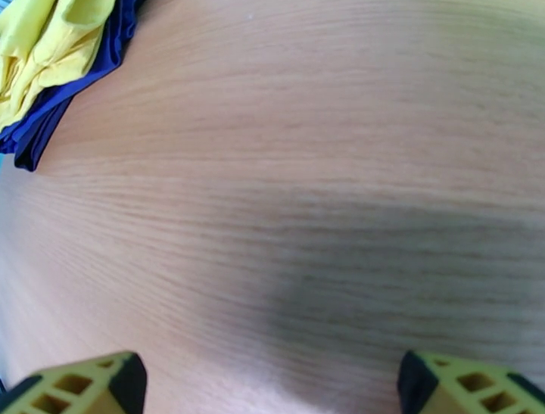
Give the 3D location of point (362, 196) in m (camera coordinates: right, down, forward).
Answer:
(0.032, -0.004, 0.111)

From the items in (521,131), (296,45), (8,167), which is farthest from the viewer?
(8,167)

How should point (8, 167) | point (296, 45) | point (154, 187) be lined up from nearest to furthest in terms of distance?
point (296, 45)
point (154, 187)
point (8, 167)

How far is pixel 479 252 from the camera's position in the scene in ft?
0.285

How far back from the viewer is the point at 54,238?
22.2 centimetres

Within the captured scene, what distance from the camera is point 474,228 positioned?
0.089 metres

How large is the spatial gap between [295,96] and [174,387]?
5.87 inches

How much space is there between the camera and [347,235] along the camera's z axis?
110 millimetres

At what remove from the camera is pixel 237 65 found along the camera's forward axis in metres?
0.155

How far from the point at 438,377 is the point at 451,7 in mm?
149

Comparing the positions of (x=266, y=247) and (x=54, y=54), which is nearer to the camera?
(x=266, y=247)

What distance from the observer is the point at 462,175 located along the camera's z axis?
9.4cm

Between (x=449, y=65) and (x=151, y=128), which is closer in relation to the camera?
(x=449, y=65)

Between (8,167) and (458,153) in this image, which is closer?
(458,153)

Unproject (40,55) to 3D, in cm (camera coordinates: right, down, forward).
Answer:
(-18.3, -12.1, 17.3)

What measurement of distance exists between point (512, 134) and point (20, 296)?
432 mm

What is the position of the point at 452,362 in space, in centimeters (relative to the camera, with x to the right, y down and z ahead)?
(5.4, 4.7, 7.5)

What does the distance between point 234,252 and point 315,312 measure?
1.66 inches

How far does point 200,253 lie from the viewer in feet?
0.455

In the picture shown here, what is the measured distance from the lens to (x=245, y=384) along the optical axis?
116 mm

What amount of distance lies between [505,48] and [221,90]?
0.461ft

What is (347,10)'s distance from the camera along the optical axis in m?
0.130
